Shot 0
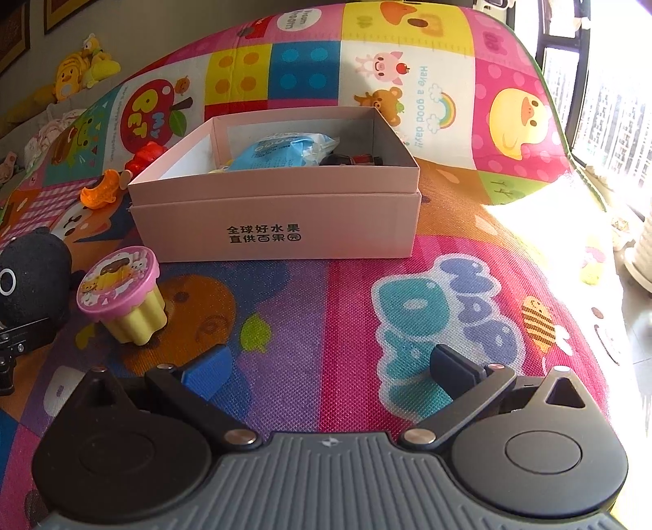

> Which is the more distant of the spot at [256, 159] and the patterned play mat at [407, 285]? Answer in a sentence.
Of the spot at [256, 159] and the patterned play mat at [407, 285], the one sitting further away is the spot at [256, 159].
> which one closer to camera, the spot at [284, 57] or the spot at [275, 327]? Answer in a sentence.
Measured from the camera, the closer of the spot at [284, 57] and the spot at [275, 327] is the spot at [275, 327].
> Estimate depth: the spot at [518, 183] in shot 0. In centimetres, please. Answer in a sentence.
Seen from the camera, the spot at [518, 183] in shot 0 lies at a depth of 35.8 centimeters.
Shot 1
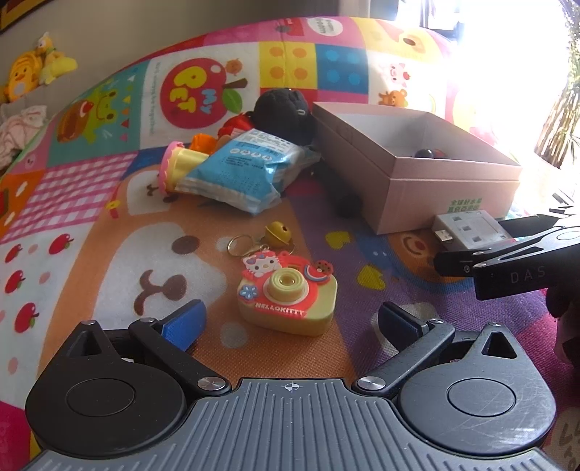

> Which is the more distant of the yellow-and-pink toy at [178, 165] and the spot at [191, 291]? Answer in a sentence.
For the yellow-and-pink toy at [178, 165] versus the spot at [191, 291], the deeper object is the yellow-and-pink toy at [178, 165].
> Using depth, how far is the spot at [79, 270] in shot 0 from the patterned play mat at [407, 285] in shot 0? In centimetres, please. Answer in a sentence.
The Euclidean distance from the spot at [79, 270] in shot 0 to the patterned play mat at [407, 285] in shot 0 measures 27.8 centimeters.
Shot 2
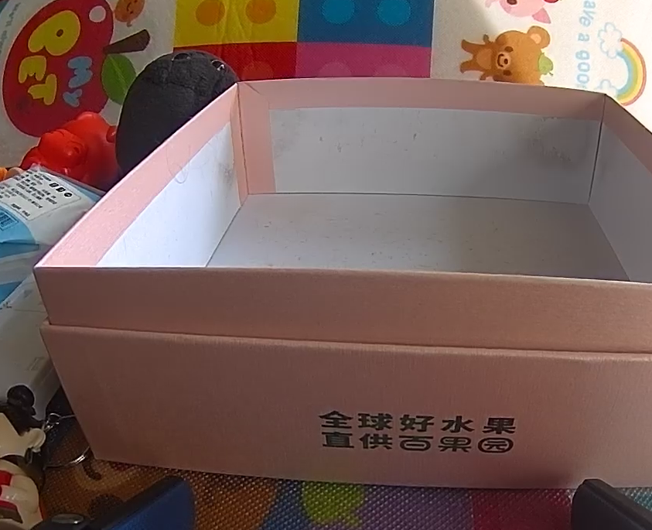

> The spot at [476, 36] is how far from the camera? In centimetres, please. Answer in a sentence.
The z-distance from the camera to the spot at [476, 36] is 39.3 centimeters.
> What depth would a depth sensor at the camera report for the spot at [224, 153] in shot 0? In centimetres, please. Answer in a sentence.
The depth of the spot at [224, 153] in shot 0 is 33.5 centimeters.
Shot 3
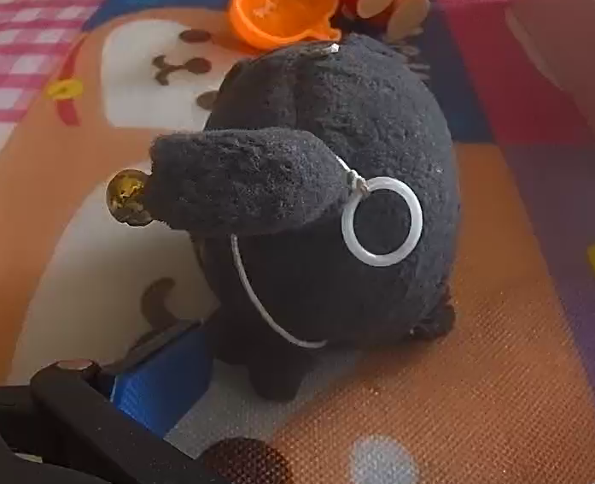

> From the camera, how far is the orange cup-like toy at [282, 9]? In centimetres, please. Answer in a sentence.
The range from the camera to the orange cup-like toy at [282, 9] is 28.6 centimeters.
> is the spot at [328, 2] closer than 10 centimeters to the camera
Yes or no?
No
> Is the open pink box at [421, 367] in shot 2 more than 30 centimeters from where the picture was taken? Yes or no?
No
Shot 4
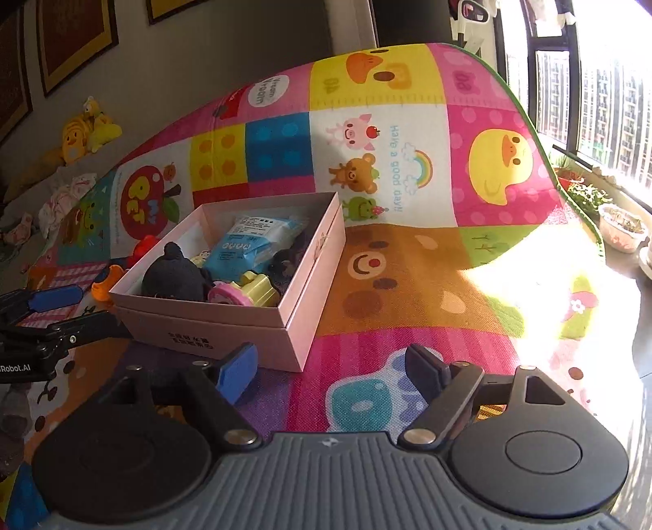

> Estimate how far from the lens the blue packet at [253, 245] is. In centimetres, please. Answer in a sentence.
The z-distance from the camera to the blue packet at [253, 245] is 30.7 centimeters.
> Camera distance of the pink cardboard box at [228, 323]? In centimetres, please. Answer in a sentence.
The camera sees the pink cardboard box at [228, 323] at a depth of 20.9 centimeters.
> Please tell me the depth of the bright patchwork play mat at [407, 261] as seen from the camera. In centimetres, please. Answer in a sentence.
The picture puts the bright patchwork play mat at [407, 261] at a depth of 32.5 centimeters.
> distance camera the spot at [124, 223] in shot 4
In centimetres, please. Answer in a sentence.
The spot at [124, 223] in shot 4 sits 45.2 centimeters from the camera.
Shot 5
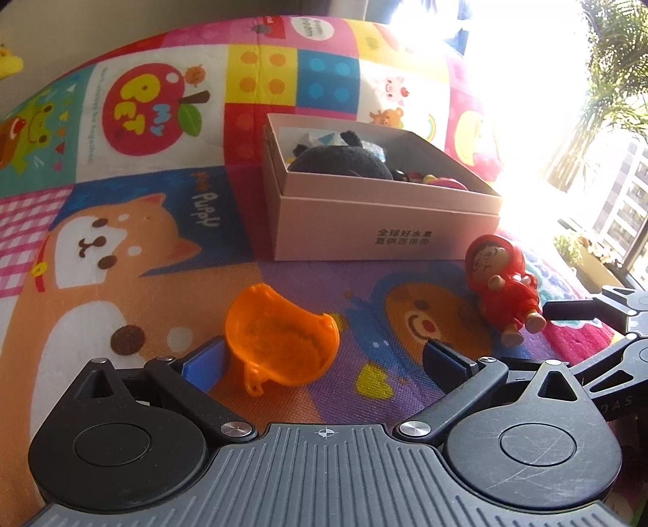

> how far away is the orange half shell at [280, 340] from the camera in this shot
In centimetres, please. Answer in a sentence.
The orange half shell at [280, 340] sits 13.4 centimeters from the camera.
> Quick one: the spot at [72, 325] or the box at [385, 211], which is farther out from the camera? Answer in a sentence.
In this photo, of the box at [385, 211] and the spot at [72, 325], the more distant one is the box at [385, 211].
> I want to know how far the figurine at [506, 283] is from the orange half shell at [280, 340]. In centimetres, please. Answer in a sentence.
The Euclidean distance from the figurine at [506, 283] to the orange half shell at [280, 340] measures 15.3 centimeters.
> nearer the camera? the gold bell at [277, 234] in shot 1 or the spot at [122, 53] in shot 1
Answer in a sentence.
Checking the gold bell at [277, 234] in shot 1 against the spot at [122, 53] in shot 1, the one with less depth is the gold bell at [277, 234] in shot 1.
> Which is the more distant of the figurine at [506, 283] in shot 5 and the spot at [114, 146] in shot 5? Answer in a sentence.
From the camera's viewpoint, the farther of the figurine at [506, 283] in shot 5 and the spot at [114, 146] in shot 5 is the spot at [114, 146] in shot 5.
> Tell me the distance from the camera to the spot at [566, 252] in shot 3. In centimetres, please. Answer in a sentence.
Looking through the camera, the spot at [566, 252] in shot 3 is about 19.8 centimeters away.
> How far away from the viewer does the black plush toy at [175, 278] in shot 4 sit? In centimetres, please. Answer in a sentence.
The black plush toy at [175, 278] in shot 4 has a depth from the camera of 24.4 centimeters.
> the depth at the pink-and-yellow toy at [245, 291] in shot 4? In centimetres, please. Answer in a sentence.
The z-distance from the camera to the pink-and-yellow toy at [245, 291] in shot 4 is 22.3 centimeters.
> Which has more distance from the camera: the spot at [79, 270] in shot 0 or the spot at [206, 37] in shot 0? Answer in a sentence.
Between the spot at [206, 37] in shot 0 and the spot at [79, 270] in shot 0, the one lying at greater depth is the spot at [206, 37] in shot 0.
